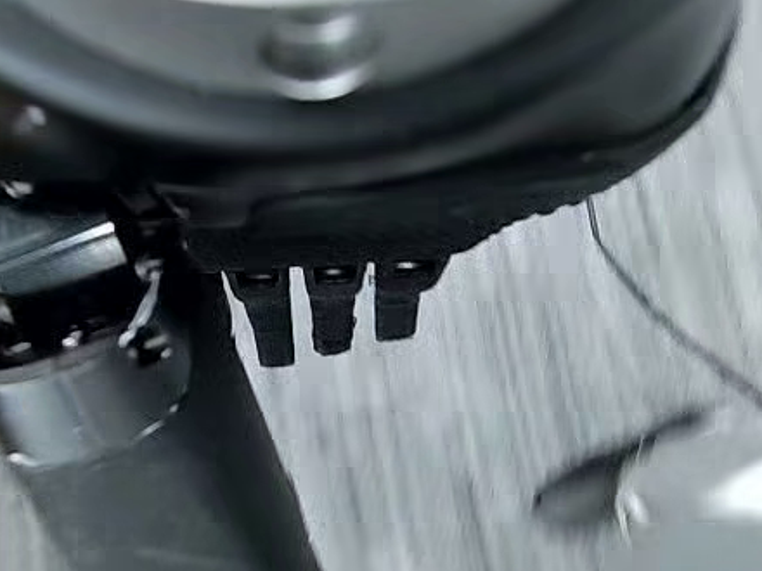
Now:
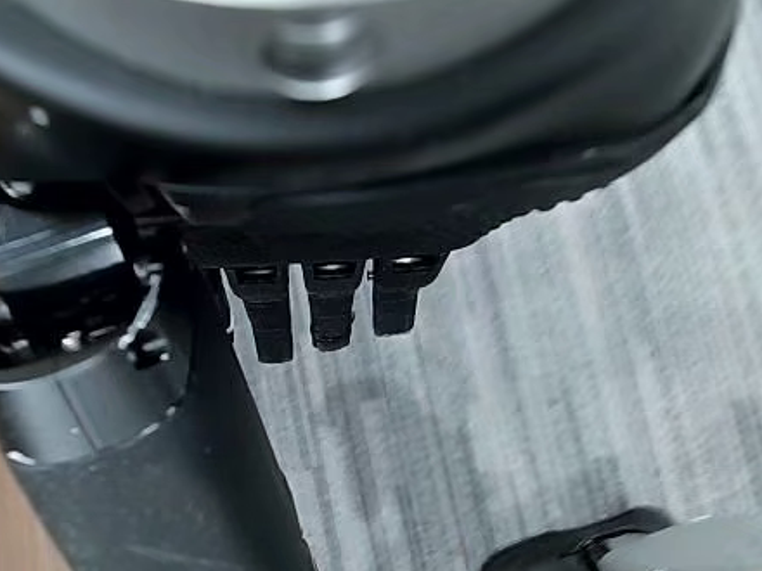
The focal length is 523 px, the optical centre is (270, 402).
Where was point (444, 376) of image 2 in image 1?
hidden
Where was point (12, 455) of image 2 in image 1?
on the gripper
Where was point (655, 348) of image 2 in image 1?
[395, 379]
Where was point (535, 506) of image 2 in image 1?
hidden
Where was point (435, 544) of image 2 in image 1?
hidden
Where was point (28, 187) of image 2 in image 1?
on the gripper
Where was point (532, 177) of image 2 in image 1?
on the gripper
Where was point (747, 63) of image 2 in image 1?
hidden
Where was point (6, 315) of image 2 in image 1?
on the gripper
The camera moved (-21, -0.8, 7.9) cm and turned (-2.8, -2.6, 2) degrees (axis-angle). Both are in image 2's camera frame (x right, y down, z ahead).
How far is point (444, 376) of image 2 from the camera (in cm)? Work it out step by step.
Match in image 1: hidden, so can't triangulate
Depth ~ 57.6 cm
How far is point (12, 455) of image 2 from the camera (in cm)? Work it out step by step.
Match in image 1: it moves with the camera, so can't triangulate
Depth ~ 6.3 cm
